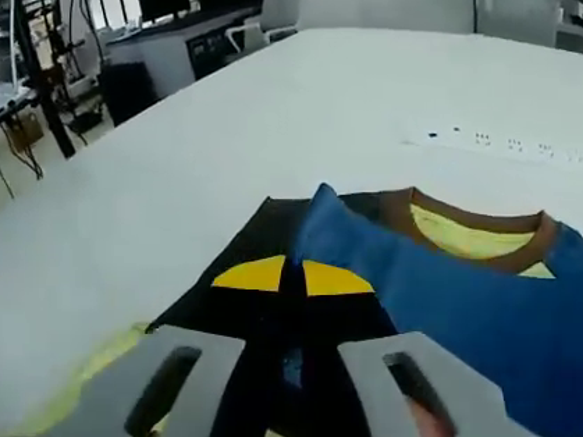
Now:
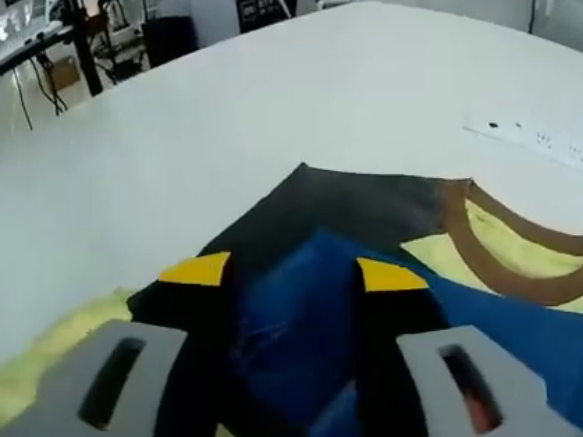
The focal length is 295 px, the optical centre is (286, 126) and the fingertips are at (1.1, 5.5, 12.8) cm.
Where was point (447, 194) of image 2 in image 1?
[393, 203]
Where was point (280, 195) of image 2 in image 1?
[253, 228]
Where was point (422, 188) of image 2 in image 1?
[371, 202]
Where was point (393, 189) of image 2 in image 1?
[347, 207]
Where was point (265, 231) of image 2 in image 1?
[244, 260]
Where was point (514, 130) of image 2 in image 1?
[452, 135]
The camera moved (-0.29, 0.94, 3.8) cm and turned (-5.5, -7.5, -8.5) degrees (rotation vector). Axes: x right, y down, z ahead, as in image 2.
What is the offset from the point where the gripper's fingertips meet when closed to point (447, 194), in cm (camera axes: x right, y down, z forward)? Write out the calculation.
In image 1: (393, 203)
Lens distortion: too large to triangulate
Depth ≈ 17.5 cm
Right of the camera ≈ 10.9 cm
Down from the camera ≈ 4.6 cm
Offset = (right, down, depth) - fingertips = (10.9, 4.6, 17.5) - (1.1, 5.5, 12.8) = (9.8, -0.9, 4.7) cm
Between the fingers? no
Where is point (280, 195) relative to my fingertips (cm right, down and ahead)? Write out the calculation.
In image 1: (253, 228)
Lens distortion: small
Corrected for the turn = (253, 228) rotated by (5.5, 7.5, 8.5) degrees = (280, 194)
Parallax in y = 194 - 195 = -1 px, too small to triangulate
Depth ≈ 19.1 cm
Right of the camera = (x - centre x) * depth / focal length = (280 - 286) * 19.1 / 295 = -0.4 cm
Down from the camera = (y - centre y) * depth / focal length = (195 - 126) * 19.1 / 295 = 4.5 cm
Offset = (right, down, depth) - fingertips = (-0.4, 4.5, 19.1) - (1.1, 5.5, 12.8) = (-1.5, -1.0, 6.3) cm
Between the fingers? no
